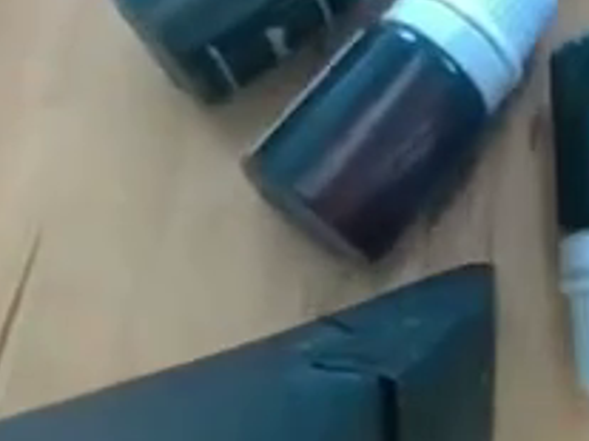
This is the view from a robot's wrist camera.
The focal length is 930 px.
measured depth of the point at (x=197, y=155): 12 centimeters
the point at (x=197, y=155) ↔ the point at (x=246, y=325) distance: 2 centimeters
camera range to the point at (x=251, y=328): 11 centimeters
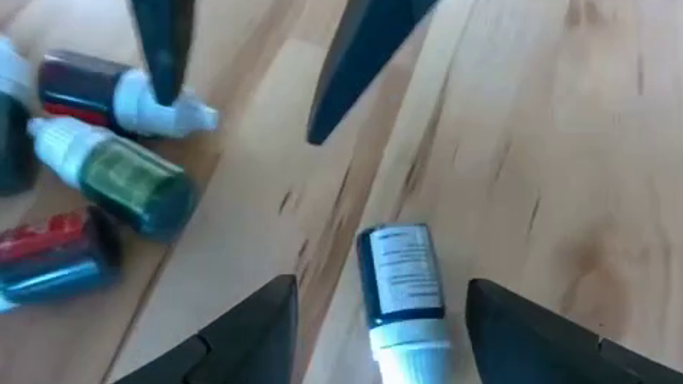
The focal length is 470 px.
measured depth of the point at (x=228, y=241): 13 centimeters
the point at (x=556, y=204) ↔ the point at (x=198, y=171) distance: 10 centimeters
camera range to the point at (x=413, y=62): 16 centimeters
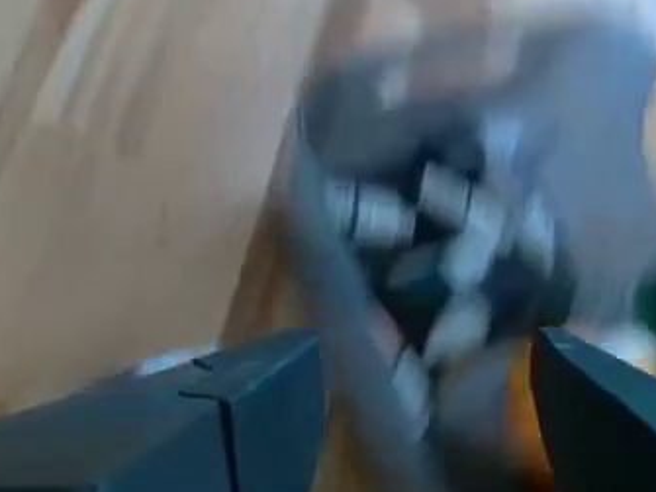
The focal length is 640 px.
measured depth of the point at (x=230, y=100): 25 centimeters
the point at (x=273, y=353) ↔ the point at (x=478, y=267) distance: 16 centimeters
camera range to the point at (x=431, y=436): 22 centimeters
